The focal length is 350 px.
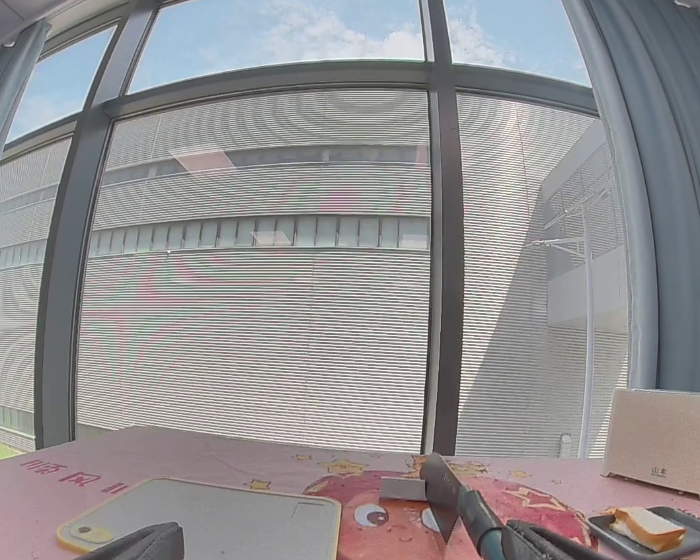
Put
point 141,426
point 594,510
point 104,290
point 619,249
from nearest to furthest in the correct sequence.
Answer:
point 594,510
point 141,426
point 619,249
point 104,290

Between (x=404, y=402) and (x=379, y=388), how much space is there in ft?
0.295

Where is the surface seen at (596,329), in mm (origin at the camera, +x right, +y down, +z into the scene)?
(784, 121, 971)

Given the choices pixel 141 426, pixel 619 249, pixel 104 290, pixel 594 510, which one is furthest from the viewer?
pixel 104 290

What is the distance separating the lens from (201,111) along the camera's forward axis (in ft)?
4.357

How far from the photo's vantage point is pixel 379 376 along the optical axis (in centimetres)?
102.9

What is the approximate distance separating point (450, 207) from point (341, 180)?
379 millimetres

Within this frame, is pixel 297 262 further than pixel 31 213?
No

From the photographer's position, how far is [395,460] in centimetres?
58.5

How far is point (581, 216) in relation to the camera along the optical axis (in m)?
1.062

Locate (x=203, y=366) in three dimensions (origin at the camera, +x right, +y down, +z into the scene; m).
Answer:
(-0.497, 0.279, 1.088)

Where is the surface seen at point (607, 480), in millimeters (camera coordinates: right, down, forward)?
(454, 317, 451)

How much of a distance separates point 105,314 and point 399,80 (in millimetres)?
1413

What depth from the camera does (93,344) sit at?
3.802 feet

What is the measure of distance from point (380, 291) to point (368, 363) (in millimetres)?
227

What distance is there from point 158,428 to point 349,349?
594 millimetres

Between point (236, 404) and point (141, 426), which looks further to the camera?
point (236, 404)

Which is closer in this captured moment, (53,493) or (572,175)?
(53,493)

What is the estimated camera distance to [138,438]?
0.566 meters

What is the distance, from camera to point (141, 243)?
1.224m

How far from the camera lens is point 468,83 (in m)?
1.195

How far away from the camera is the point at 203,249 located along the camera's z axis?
3.880 feet

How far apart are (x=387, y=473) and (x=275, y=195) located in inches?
38.41
